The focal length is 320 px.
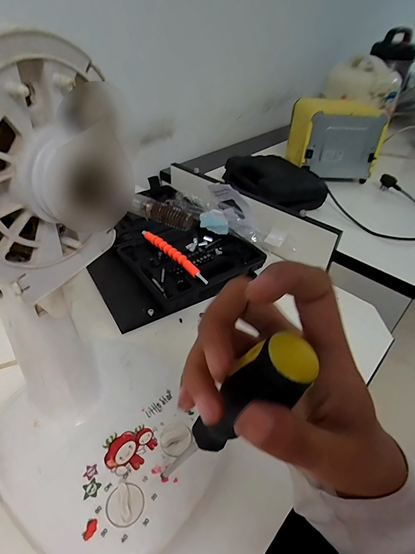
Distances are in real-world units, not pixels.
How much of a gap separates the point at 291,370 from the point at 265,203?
0.50 m

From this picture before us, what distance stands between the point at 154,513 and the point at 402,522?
18.8 cm

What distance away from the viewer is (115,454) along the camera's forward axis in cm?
29.6

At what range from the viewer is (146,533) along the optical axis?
257 mm

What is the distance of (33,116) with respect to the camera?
0.434ft

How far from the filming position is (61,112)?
0.449 feet

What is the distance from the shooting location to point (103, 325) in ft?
1.57

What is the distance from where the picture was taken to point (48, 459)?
29.3 cm

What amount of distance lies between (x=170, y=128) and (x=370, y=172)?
535 mm

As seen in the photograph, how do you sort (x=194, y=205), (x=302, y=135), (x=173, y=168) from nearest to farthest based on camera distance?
(x=194, y=205) → (x=173, y=168) → (x=302, y=135)

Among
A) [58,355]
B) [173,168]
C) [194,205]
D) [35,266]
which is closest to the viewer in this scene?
[35,266]

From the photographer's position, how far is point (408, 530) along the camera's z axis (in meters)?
0.23

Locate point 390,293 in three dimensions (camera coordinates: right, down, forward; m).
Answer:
(0.336, 0.031, 0.589)

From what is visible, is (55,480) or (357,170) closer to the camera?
(55,480)

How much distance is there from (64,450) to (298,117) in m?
0.89

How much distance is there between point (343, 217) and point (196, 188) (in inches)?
13.26

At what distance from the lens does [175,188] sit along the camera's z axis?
73.1 centimetres

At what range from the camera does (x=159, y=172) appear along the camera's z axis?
886mm

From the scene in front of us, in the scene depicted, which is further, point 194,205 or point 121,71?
point 121,71

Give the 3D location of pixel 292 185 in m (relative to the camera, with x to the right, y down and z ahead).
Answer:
(0.189, -0.203, 0.717)

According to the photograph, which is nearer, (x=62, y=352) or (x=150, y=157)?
(x=62, y=352)

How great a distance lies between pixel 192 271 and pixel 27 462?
0.31 meters

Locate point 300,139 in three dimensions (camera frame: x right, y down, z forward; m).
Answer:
(0.241, -0.355, 0.833)
